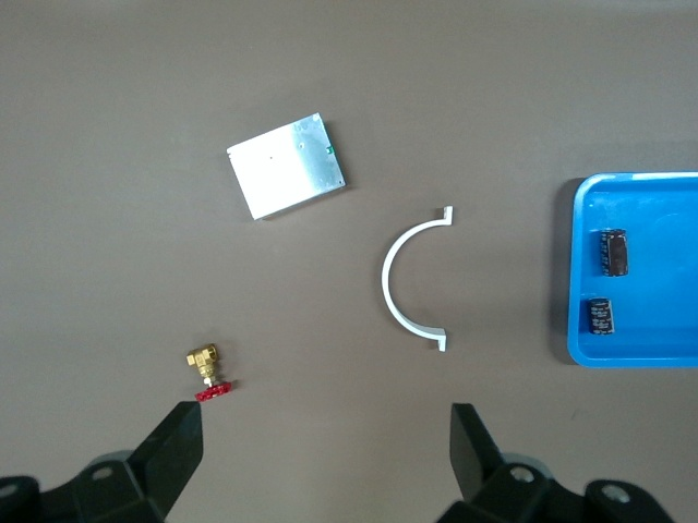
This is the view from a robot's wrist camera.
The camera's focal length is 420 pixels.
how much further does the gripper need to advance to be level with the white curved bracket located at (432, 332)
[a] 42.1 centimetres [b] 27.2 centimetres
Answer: a
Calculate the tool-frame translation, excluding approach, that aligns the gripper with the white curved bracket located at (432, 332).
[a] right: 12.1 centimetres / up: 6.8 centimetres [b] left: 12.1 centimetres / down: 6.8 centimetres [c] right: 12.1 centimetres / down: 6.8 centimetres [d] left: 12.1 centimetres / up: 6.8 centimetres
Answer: c
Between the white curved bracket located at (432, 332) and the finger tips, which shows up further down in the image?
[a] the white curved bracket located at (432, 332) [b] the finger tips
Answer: b
